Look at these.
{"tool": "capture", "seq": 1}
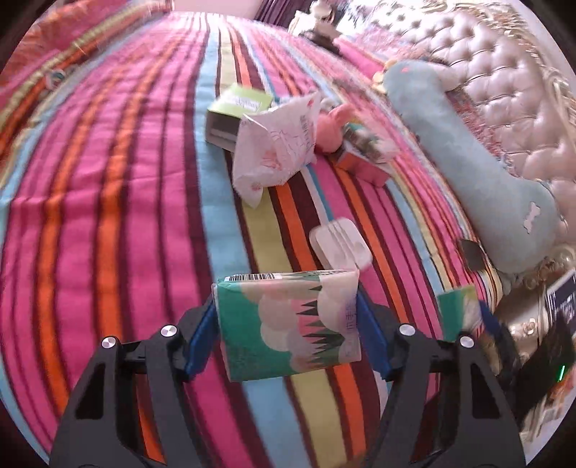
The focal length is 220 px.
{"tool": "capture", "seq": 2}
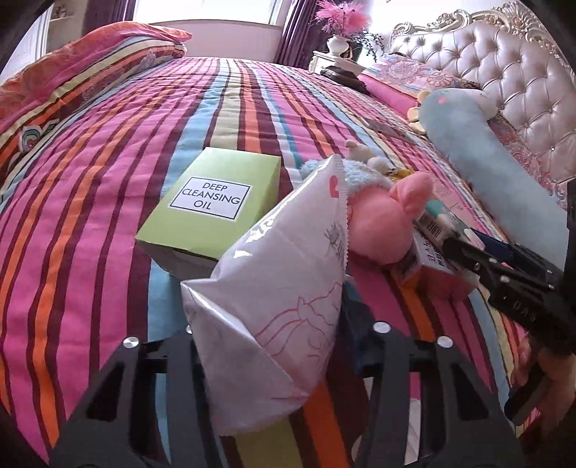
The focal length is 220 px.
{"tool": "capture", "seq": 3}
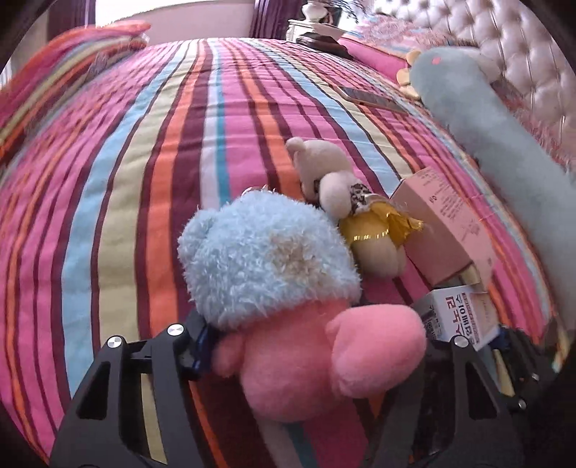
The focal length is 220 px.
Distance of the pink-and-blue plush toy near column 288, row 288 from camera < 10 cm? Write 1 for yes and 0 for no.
1

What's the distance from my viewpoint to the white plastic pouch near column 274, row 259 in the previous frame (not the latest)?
Estimated at 7.4 cm.

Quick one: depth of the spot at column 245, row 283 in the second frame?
That's 6.8 cm.

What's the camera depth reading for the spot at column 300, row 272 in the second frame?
Maybe 7.7 cm.

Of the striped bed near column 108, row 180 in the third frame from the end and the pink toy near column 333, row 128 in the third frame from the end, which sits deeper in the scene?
The pink toy is further.

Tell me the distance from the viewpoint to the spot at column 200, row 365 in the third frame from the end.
7.0 cm from the camera.

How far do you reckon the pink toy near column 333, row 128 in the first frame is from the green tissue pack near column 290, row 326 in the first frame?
Roughly 24.4 cm in a straight line.

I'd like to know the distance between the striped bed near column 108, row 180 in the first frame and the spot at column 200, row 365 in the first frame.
That's roughly 19.4 cm.

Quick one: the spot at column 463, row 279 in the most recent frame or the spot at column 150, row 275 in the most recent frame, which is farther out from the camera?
My answer is the spot at column 463, row 279 in the most recent frame.

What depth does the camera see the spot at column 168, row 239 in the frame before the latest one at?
The depth is 8.8 cm.

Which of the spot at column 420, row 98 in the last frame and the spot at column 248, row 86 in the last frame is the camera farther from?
The spot at column 420, row 98 in the last frame, by depth.

